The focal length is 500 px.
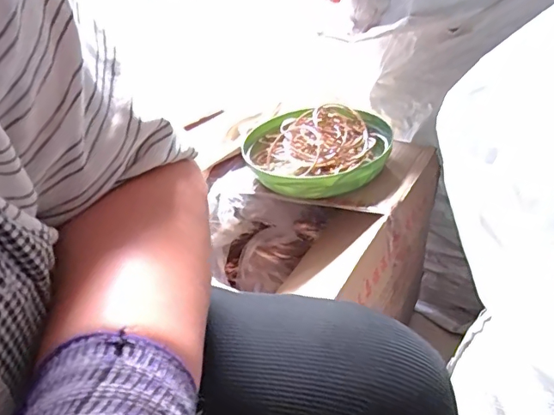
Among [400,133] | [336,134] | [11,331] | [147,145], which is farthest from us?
[400,133]

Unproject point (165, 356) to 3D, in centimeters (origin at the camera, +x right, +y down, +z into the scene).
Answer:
(-4.3, 5.8, 19.4)

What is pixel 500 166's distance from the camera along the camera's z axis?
16.72 inches

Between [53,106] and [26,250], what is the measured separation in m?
0.069

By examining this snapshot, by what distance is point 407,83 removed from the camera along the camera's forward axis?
806mm

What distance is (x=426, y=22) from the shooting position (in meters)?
0.731

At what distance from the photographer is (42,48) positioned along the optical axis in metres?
0.217

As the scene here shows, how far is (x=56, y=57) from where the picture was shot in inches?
8.84

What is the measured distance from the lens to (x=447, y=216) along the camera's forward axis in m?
0.856

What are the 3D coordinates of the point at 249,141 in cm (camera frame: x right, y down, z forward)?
(-4.5, -10.9, 81.7)

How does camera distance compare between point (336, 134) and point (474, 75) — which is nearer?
point (474, 75)

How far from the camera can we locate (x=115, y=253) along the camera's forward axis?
233mm

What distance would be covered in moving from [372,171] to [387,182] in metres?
0.033

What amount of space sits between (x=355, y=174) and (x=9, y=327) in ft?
1.852

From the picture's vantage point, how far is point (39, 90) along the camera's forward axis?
0.218 metres

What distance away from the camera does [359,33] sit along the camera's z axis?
0.763m

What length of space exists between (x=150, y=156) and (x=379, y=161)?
0.495 metres

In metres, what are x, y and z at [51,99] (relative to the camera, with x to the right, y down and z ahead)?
(-0.101, -0.048, 0.224)

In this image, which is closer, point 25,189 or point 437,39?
point 25,189

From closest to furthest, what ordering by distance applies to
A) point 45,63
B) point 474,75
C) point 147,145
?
point 45,63
point 147,145
point 474,75

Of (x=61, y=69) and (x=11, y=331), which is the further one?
(x=61, y=69)

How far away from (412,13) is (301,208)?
361mm

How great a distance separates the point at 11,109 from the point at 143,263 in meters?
0.087
